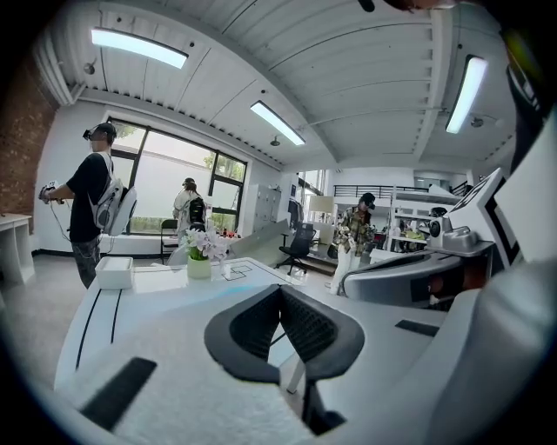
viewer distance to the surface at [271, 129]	8.0 feet
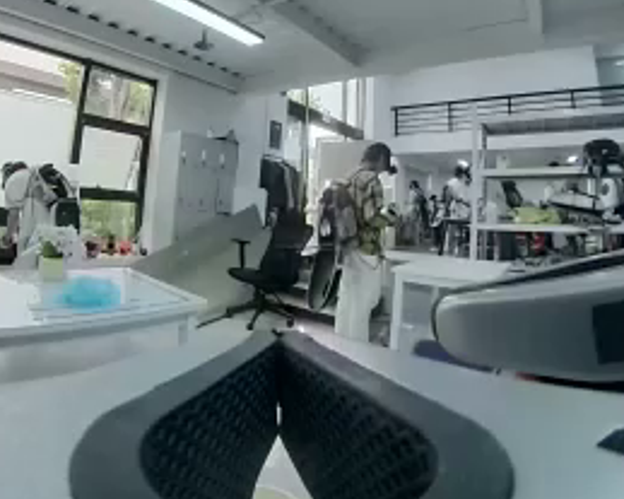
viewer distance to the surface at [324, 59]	12.7 feet
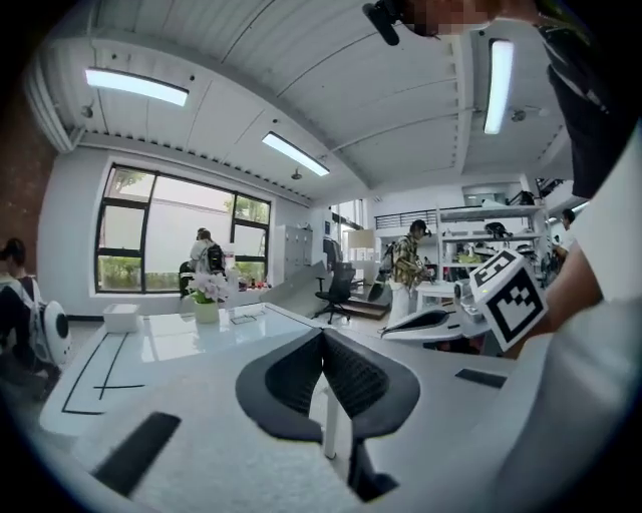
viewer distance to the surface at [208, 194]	8.5 feet
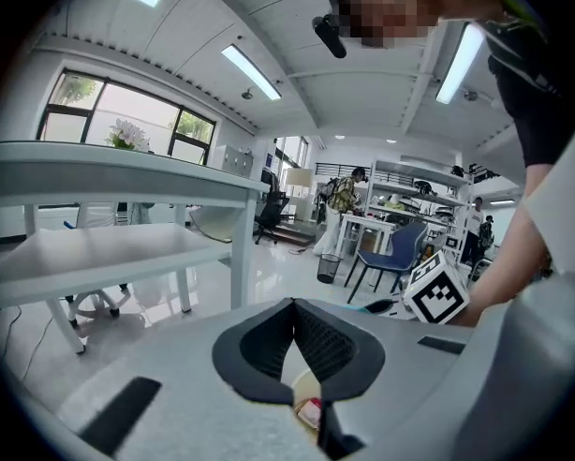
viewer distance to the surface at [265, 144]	14.0 feet
